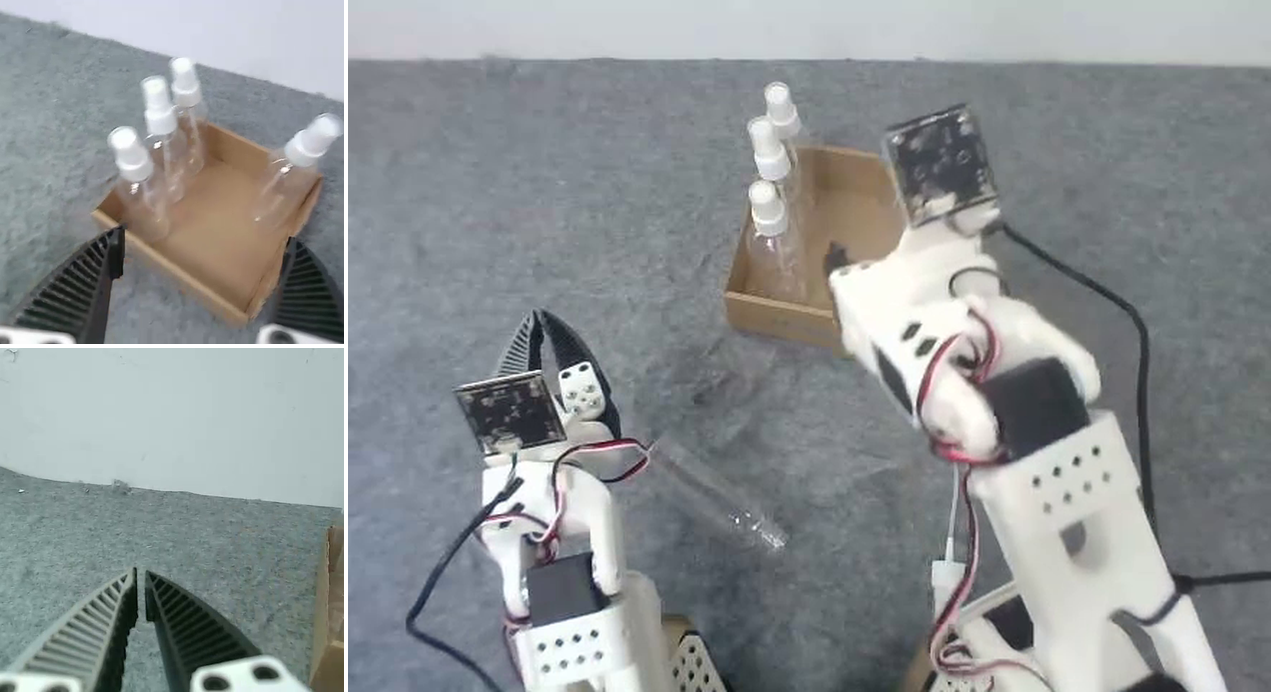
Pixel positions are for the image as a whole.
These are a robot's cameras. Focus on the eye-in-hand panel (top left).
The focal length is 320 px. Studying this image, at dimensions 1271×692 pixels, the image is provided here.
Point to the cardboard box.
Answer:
(214, 230)

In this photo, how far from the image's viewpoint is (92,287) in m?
0.094

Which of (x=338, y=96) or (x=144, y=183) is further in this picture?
(x=338, y=96)

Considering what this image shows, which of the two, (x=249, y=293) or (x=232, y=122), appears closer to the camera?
(x=249, y=293)

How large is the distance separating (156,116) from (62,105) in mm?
240

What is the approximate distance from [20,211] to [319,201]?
1.053ft

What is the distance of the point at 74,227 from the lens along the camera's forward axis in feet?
1.106

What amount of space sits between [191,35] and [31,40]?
0.882 ft

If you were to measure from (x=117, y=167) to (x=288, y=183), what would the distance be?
0.194 metres

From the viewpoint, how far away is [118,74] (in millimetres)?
482

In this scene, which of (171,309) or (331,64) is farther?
(331,64)

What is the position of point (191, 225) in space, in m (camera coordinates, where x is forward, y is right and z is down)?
(0.336, 0.020, 0.056)

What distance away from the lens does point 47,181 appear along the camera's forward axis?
0.374 m

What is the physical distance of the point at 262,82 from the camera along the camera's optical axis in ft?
1.504

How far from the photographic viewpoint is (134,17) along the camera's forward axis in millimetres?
463

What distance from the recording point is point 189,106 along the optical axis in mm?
301

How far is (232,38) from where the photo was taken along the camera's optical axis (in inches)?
16.65

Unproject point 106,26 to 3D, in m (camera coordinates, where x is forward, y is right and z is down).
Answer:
(0.499, -0.101, -0.226)
